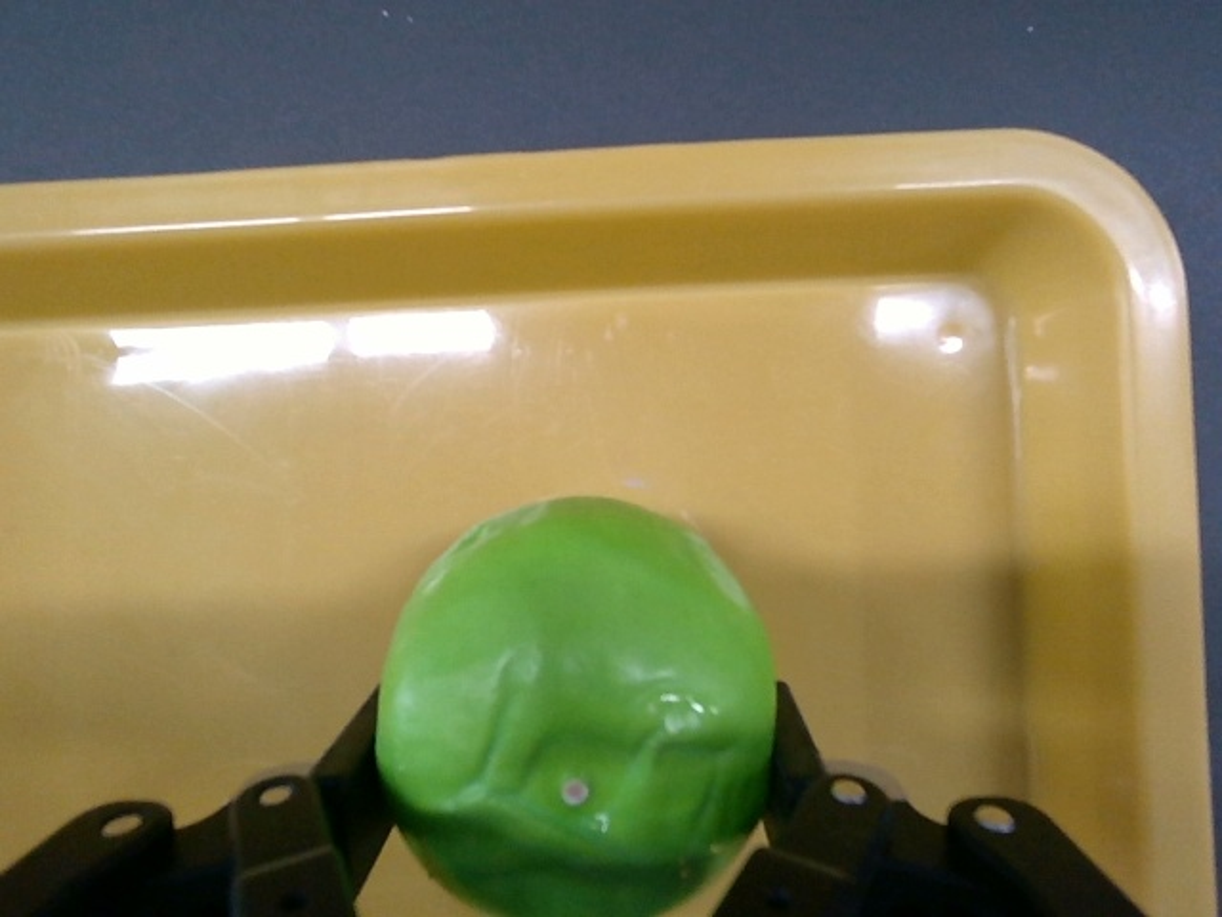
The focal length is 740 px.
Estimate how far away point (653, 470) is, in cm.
18.5
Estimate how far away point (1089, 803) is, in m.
0.168
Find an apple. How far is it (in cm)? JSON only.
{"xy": [575, 702], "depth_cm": 11.8}
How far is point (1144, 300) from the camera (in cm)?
15.6
